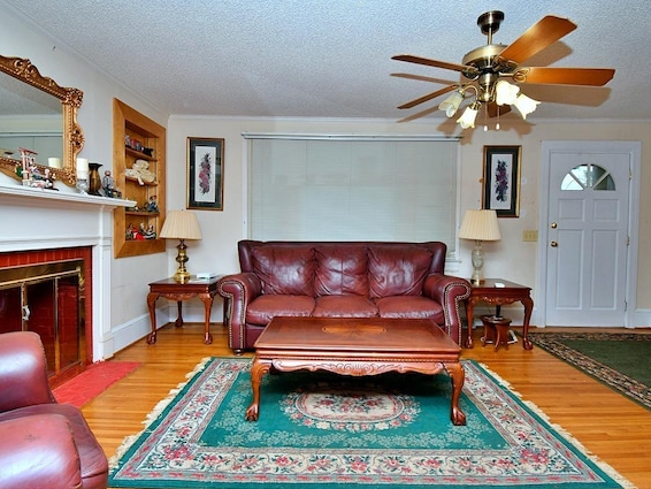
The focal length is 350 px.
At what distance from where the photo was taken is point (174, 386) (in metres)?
2.45

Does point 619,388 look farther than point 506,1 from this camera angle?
Yes

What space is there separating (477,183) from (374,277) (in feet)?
5.47

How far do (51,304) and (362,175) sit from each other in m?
3.03

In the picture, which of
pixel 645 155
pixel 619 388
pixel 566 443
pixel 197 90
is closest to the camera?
pixel 566 443

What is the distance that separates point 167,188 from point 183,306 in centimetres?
135

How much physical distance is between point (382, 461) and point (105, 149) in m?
3.04

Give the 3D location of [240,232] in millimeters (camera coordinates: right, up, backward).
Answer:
(-970, 135, -4065)

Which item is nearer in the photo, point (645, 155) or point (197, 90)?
point (197, 90)

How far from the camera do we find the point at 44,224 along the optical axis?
7.51ft

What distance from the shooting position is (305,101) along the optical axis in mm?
3463

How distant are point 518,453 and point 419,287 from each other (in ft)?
6.16

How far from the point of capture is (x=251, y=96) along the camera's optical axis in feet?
10.9

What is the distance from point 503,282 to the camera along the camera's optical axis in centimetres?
356

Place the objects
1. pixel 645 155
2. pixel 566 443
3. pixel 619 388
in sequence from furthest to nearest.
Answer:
1. pixel 645 155
2. pixel 619 388
3. pixel 566 443

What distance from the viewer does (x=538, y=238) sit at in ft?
13.2

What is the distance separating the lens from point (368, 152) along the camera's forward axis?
3994 mm

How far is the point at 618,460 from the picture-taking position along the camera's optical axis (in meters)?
1.72

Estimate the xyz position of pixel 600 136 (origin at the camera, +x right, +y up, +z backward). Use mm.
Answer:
(3075, 1210, -3955)

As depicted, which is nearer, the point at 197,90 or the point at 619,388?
the point at 619,388

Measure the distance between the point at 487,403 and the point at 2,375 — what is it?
241 centimetres

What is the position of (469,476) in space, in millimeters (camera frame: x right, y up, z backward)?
(636, -1022, -1582)

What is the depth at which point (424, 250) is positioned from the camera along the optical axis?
366cm
